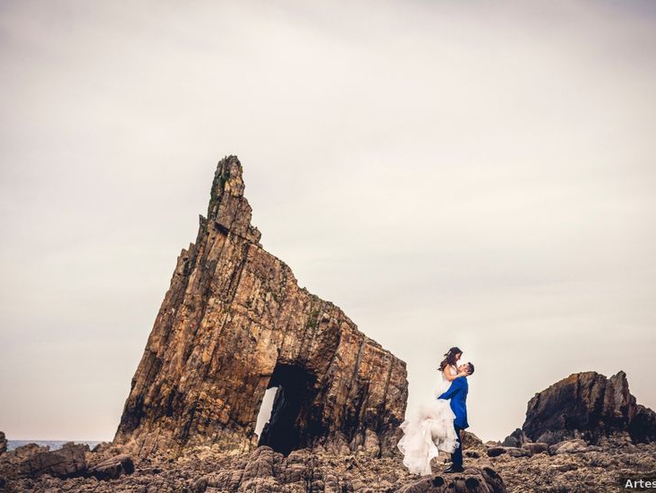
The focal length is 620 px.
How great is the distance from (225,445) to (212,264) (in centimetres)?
1006

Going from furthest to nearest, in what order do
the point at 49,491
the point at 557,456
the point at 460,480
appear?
the point at 557,456 → the point at 49,491 → the point at 460,480

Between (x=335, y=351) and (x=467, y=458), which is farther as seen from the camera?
(x=335, y=351)

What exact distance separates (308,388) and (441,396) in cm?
2164

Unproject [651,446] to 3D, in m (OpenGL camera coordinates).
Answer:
(18.03, -11.18, -34.16)

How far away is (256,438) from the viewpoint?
3622 cm

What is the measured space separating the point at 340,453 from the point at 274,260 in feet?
40.2

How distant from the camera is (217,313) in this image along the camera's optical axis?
35.1 meters

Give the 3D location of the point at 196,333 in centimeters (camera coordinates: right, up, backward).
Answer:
(-739, -492, -3474)

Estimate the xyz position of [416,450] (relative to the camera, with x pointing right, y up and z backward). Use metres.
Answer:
(2.61, -6.01, -18.13)

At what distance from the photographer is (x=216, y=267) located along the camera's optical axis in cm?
3588

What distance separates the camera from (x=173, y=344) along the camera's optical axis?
34601mm

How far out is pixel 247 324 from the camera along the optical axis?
3567cm

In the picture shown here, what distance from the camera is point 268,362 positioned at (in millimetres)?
35835

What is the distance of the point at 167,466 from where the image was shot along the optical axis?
2963 centimetres

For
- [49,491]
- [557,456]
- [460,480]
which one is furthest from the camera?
[557,456]

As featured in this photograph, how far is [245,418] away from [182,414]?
365 centimetres

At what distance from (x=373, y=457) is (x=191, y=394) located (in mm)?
11291

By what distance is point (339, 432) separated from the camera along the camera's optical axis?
38.3 meters

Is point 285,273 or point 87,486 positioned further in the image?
point 285,273

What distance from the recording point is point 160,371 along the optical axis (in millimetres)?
34266

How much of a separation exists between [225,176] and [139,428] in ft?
50.9

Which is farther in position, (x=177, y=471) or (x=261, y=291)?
(x=261, y=291)
